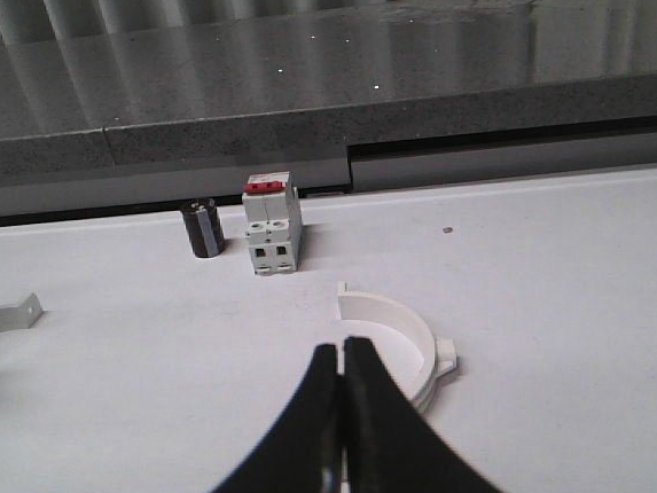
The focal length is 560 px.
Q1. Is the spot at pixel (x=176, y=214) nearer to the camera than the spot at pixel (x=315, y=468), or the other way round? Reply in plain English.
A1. The spot at pixel (x=315, y=468) is nearer the lens.

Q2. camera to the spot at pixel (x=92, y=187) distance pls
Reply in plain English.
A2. That's 60.5cm.

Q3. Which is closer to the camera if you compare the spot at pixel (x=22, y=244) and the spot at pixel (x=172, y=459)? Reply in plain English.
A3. The spot at pixel (x=172, y=459) is nearer the lens.

